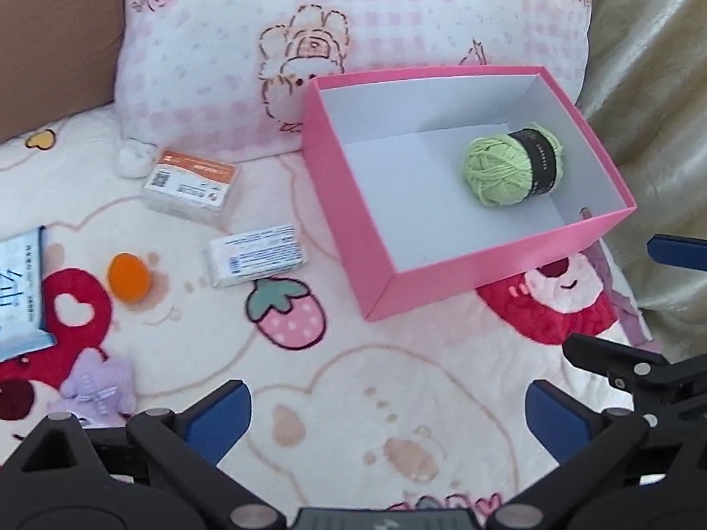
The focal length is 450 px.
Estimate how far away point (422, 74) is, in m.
0.42
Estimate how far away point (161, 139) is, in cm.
38.3
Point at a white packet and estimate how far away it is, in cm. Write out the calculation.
Location: (256, 255)
Edge pixels: (208, 265), (299, 243)
Span in the image = sqrt((299 - 208)^2 + (265 - 243)^2) = 94 px
Physical span: about 8.5 cm
Distance = focal length * physical span / span in the image = 450 * 8.5 / 94 = 40.7 cm
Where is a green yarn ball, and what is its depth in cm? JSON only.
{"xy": [501, 174], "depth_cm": 44.6}
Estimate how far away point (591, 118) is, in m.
0.79
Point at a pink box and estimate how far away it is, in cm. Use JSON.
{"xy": [374, 246], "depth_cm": 33.3}
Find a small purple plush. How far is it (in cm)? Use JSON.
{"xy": [99, 385], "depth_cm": 29.5}
